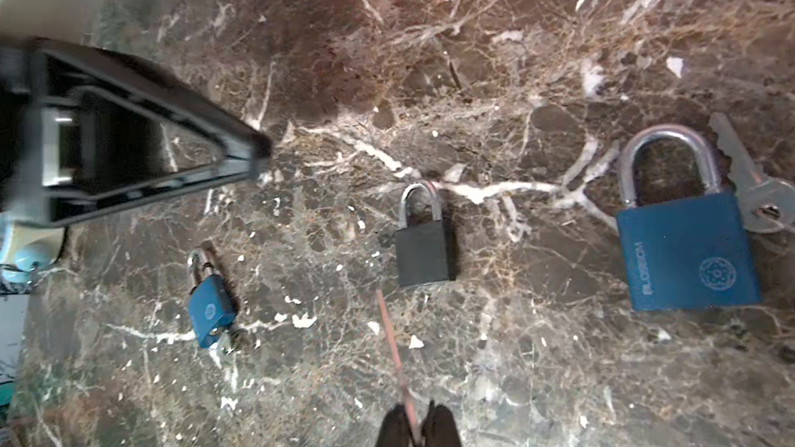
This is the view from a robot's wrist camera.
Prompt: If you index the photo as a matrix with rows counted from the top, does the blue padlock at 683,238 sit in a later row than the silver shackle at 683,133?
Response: yes

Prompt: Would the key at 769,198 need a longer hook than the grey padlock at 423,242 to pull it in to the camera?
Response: no

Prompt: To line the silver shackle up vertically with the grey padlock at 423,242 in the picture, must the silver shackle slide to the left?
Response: yes

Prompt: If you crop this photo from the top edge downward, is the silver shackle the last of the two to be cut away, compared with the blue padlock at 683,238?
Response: no

